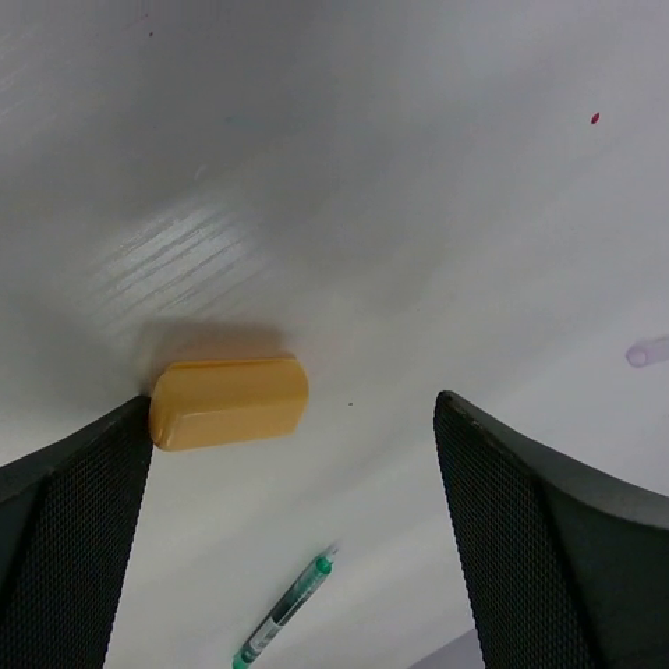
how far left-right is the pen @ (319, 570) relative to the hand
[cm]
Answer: 1.4 centimetres to the right
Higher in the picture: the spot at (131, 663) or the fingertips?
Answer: the fingertips
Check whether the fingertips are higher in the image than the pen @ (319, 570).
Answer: yes
